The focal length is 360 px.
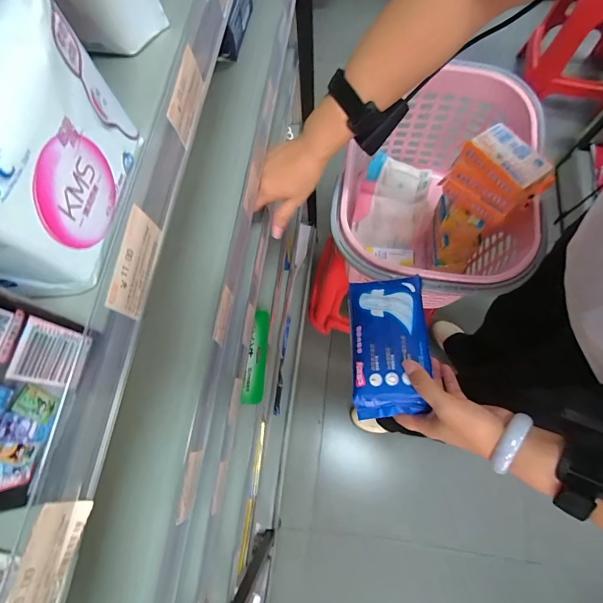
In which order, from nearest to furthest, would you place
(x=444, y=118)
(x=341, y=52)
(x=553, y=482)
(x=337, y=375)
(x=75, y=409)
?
(x=75, y=409)
(x=553, y=482)
(x=444, y=118)
(x=337, y=375)
(x=341, y=52)

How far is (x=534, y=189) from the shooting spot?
19.51 inches

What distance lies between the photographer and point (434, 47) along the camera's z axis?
344mm

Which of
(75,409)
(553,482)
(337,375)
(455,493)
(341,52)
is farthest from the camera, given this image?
(341,52)

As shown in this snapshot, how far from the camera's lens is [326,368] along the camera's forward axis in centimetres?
112.3

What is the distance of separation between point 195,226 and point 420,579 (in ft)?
3.93

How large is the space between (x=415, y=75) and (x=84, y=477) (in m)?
0.43

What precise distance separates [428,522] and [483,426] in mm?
1037

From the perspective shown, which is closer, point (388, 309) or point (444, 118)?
point (388, 309)

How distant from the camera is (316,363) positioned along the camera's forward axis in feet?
3.67

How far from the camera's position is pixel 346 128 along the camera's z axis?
1.325 ft

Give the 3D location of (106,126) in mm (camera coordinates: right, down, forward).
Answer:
(-95, -86, 179)

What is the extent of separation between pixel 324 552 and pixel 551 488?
103.8 centimetres

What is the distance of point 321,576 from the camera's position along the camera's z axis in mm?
1083

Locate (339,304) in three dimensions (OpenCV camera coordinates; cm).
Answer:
(11.0, 1.0, 104.8)

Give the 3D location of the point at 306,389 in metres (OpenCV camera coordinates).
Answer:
(0.014, 0.266, 1.105)

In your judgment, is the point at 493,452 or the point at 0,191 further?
the point at 493,452

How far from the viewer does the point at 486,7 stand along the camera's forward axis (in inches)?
12.14

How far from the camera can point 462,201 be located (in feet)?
1.89

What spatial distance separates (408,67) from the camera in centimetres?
35.8

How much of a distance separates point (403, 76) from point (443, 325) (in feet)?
3.01

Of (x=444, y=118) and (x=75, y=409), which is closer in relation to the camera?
(x=75, y=409)

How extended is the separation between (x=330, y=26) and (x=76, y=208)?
6.973 ft
